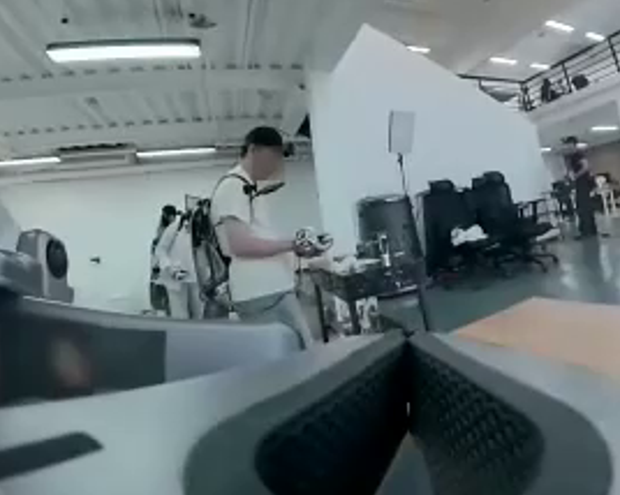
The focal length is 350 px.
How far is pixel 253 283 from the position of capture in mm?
1697

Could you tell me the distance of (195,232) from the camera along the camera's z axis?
5.960 ft

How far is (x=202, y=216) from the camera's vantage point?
5.868 ft

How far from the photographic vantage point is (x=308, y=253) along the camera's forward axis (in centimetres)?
174.7
